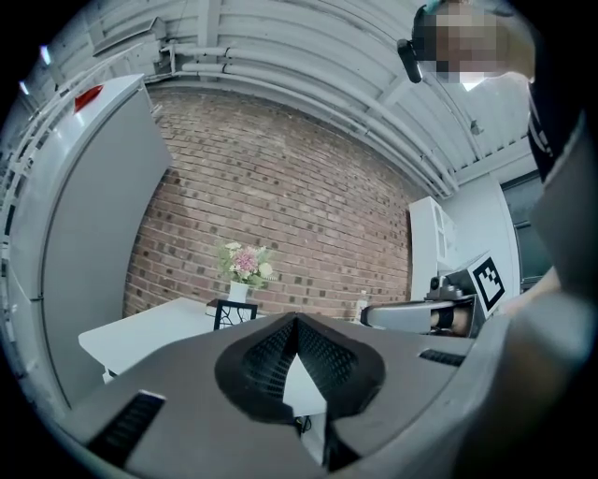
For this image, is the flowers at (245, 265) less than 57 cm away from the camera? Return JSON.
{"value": true}
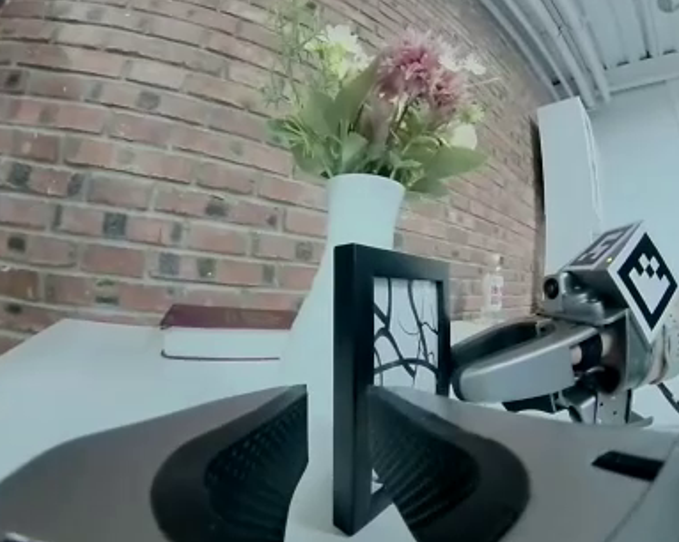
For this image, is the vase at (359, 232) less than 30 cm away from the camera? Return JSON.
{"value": true}
